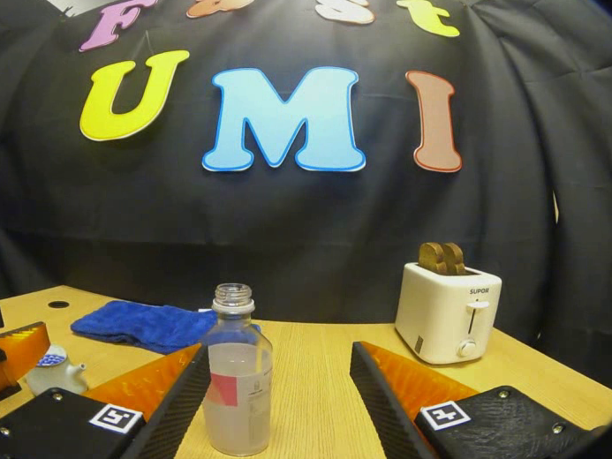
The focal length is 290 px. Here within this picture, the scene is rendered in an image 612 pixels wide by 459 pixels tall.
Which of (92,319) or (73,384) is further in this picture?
(92,319)

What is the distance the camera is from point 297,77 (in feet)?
1.92

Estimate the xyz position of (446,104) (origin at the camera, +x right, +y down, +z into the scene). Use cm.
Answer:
(34.9, -33.9, 56.5)

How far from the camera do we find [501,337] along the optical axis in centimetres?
41.4

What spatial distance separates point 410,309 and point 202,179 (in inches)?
20.30

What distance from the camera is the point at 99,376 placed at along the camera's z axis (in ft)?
0.83

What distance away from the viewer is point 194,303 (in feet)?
1.95

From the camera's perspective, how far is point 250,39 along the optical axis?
1.946 ft

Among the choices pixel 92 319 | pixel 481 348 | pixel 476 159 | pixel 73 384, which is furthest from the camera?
pixel 476 159

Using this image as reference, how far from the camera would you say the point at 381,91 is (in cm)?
57.3

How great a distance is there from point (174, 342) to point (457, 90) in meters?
0.87

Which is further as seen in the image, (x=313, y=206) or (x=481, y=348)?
(x=313, y=206)

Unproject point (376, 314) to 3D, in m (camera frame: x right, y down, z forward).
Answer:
(0.158, 0.210, 0.584)

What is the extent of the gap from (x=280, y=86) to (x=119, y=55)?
0.58m

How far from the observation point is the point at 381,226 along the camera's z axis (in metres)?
0.58

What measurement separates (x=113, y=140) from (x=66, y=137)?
0.21 meters

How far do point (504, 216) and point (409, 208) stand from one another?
0.26 metres

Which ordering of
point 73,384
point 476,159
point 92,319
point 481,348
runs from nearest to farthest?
point 73,384 → point 481,348 → point 92,319 → point 476,159

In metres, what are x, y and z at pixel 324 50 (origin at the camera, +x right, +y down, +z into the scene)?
(0.060, -0.510, 0.583)

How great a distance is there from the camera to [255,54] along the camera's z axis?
0.59 m

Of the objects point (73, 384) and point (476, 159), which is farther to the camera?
point (476, 159)

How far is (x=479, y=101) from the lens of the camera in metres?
0.56

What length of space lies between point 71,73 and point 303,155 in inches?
36.32
